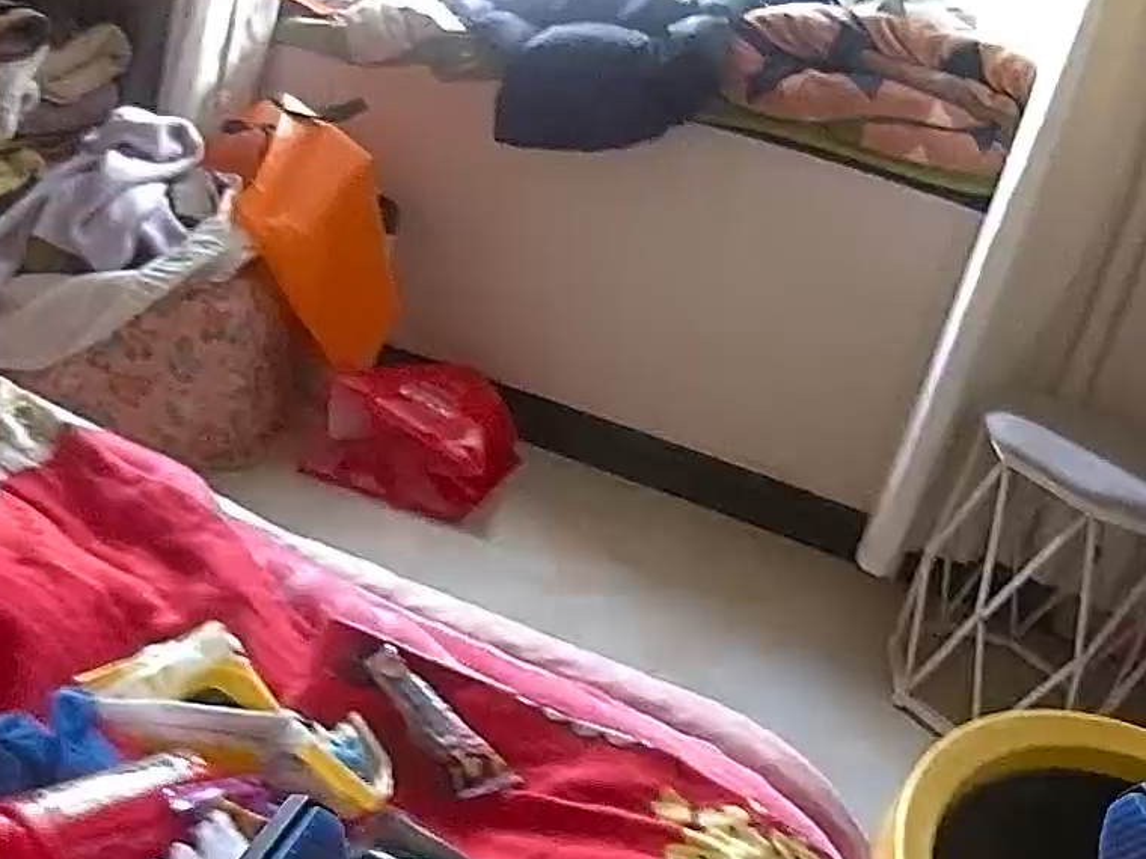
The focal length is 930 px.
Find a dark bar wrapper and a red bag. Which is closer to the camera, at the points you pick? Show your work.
Dark bar wrapper: pixel (435, 721), depth ~ 31.9 cm
Red bag: pixel (412, 442), depth ~ 138.2 cm
Comparison: 31.9 < 138.2
Closer to the camera: dark bar wrapper
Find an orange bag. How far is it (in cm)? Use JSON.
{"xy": [321, 246], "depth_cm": 128.0}
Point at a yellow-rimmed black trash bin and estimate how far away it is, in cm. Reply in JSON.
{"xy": [1030, 788], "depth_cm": 40.3}
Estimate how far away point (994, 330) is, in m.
1.157
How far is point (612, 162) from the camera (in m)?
1.396
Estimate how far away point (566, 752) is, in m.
0.340
